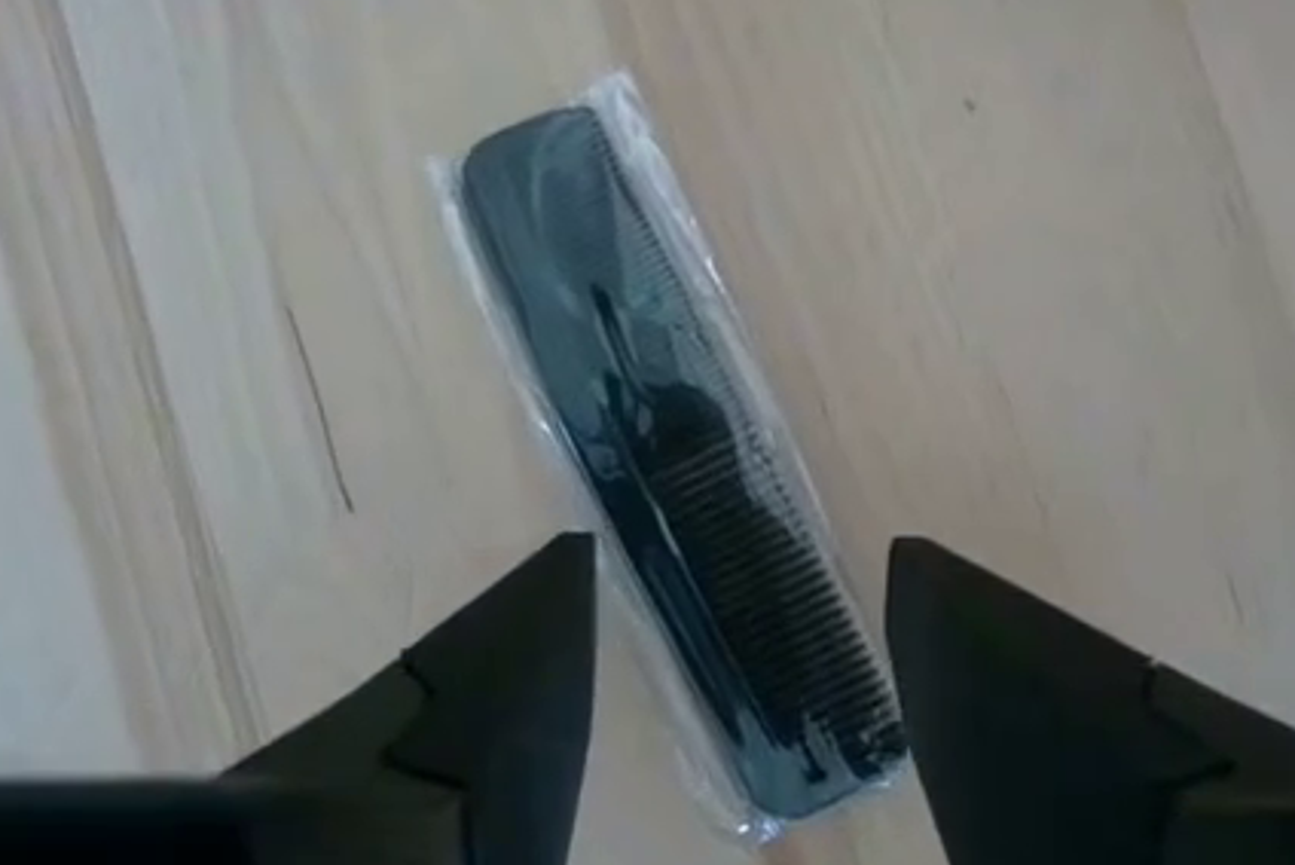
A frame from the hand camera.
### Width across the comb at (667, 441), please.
About 3.1 cm.

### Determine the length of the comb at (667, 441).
About 12.6 cm.

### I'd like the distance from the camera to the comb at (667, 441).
About 16.9 cm.

